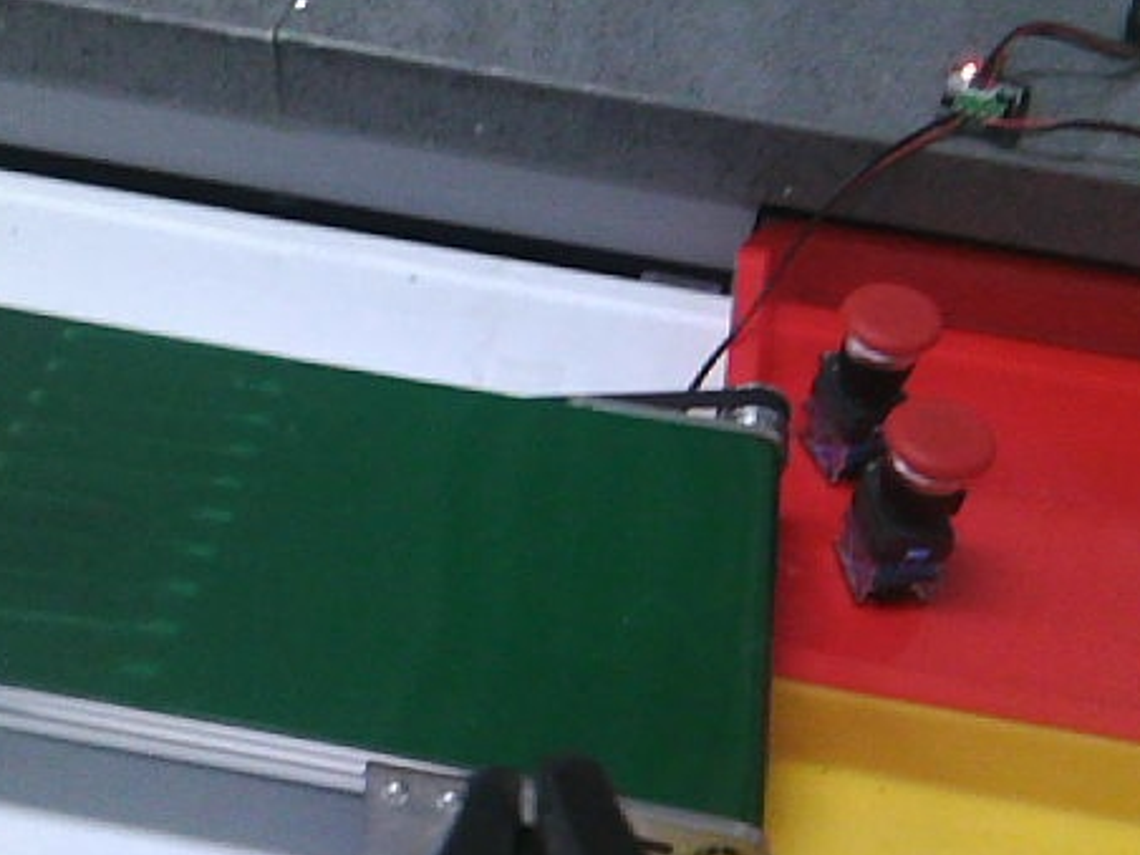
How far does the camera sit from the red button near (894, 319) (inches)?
18.5 in
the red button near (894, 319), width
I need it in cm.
3.6 cm
